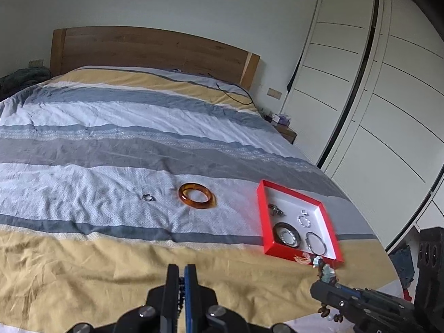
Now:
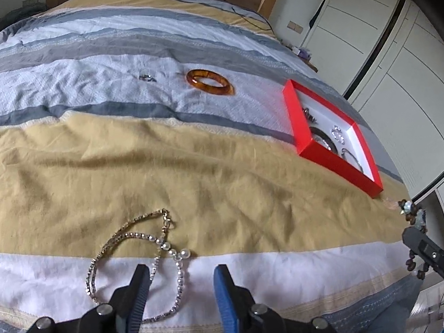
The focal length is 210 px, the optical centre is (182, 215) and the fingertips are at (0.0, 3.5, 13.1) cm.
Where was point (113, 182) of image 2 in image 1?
[136, 295]
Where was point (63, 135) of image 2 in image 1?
[95, 255]
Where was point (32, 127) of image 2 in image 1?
[66, 240]
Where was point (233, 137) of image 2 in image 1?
[213, 252]
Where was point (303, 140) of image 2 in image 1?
[268, 240]
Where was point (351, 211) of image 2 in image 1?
[308, 288]
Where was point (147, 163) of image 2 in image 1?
[157, 281]
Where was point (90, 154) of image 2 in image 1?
[118, 275]
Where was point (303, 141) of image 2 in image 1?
[268, 242]
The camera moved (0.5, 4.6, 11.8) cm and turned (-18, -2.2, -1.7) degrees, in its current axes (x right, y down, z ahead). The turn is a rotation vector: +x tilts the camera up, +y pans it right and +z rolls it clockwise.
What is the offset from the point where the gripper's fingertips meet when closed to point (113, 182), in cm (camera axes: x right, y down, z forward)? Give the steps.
Same point in image 1: (136, 295)
Lens distortion: too large to triangulate
Depth ~ 16.7 cm
Right of the camera ~ -5.8 cm
Down from the camera ~ -2.7 cm
Offset = (right, down, depth) - fingertips = (-5.8, -2.7, 16.7) - (0.0, 3.5, 13.1) = (-5.8, -6.2, 3.6) cm
Is that point where the fingertips would close? no
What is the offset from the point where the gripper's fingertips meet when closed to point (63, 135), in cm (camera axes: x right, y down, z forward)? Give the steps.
Same point in image 1: (95, 255)
Lens distortion: too large to triangulate
Depth ~ 18.4 cm
Right of the camera ~ -12.6 cm
Down from the camera ~ -8.4 cm
Offset = (right, down, depth) - fingertips = (-12.6, -8.4, 18.4) - (0.0, 3.5, 13.1) = (-12.6, -11.9, 5.3) cm
Is that point where the fingertips would close? no
